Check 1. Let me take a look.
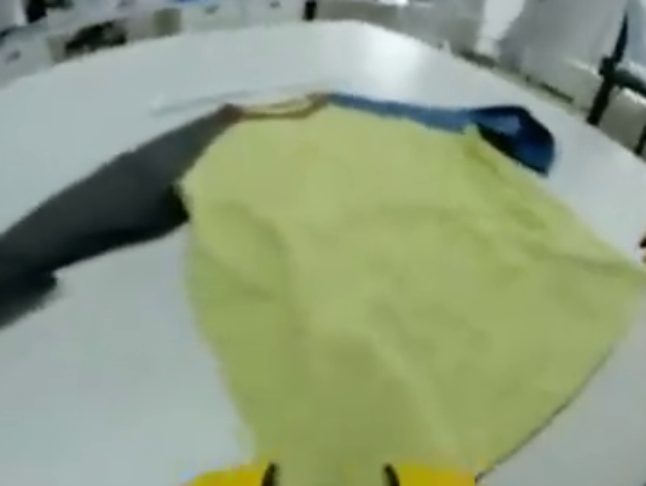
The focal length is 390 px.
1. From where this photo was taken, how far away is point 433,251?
roughly 10.3 inches
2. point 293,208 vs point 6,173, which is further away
point 6,173
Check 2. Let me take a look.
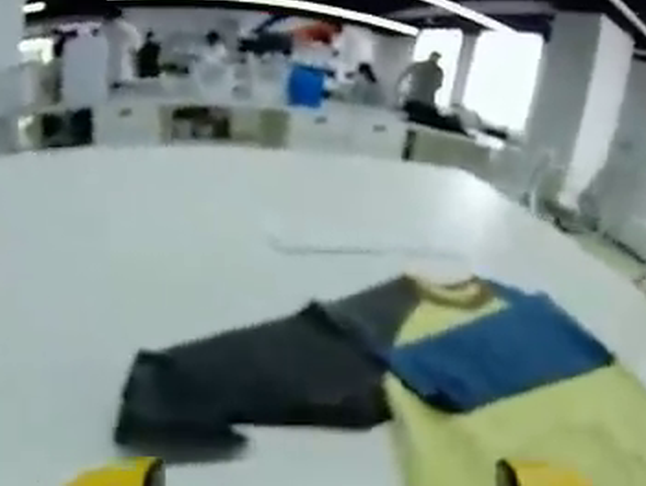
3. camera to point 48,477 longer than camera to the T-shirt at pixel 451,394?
no
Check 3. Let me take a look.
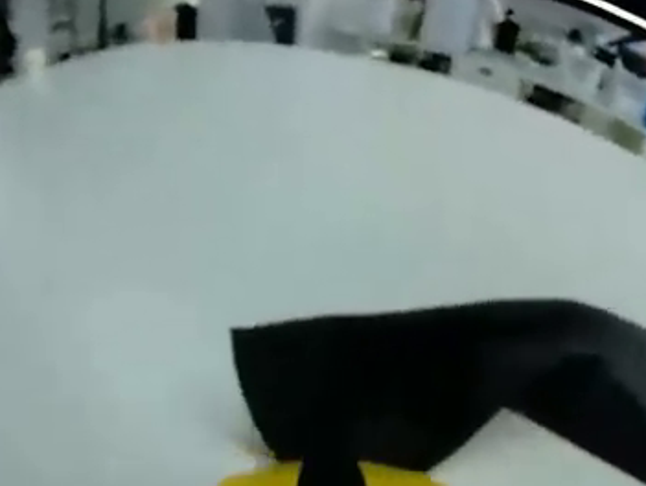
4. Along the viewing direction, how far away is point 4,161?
roughly 12.6 inches
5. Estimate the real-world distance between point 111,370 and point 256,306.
roughly 2.8 inches
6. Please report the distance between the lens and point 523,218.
roughly 11.1 inches
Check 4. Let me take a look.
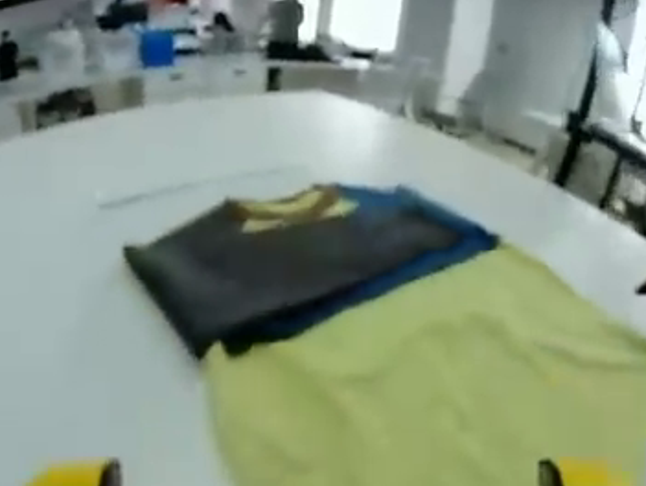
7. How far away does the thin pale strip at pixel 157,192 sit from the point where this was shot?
roughly 17.2 inches
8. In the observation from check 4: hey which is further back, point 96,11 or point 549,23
point 96,11
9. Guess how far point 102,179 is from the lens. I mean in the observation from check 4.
roughly 18.5 inches
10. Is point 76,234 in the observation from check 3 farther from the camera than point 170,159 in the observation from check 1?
no
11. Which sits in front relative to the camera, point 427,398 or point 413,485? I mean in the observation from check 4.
point 413,485
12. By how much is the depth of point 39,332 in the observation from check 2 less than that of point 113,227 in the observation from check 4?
3.3 inches
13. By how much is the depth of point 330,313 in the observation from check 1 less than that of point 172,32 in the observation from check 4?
71.9 inches
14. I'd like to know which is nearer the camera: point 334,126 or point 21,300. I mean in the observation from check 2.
point 21,300
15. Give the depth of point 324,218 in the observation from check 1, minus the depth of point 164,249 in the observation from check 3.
2.9 inches
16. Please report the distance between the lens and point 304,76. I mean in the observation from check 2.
roughly 92.7 inches
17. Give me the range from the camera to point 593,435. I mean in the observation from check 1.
roughly 6.2 inches
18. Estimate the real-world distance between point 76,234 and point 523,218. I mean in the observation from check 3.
roughly 12.6 inches
